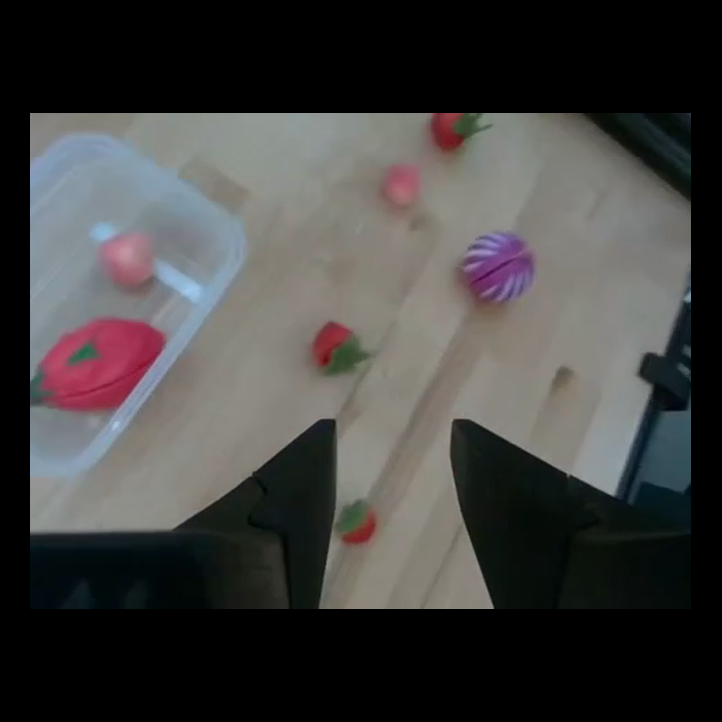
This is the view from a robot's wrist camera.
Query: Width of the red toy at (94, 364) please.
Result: 4.6 cm.
